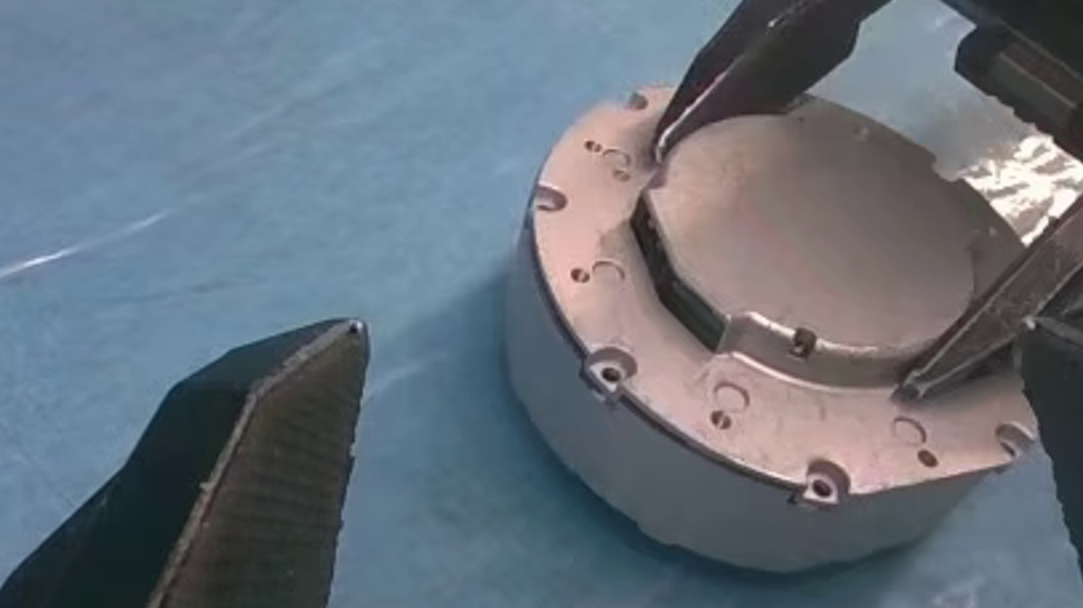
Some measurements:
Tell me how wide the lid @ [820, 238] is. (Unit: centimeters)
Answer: It measures about 5.5 centimeters.
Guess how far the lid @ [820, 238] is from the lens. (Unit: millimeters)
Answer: The depth is 178 millimeters.
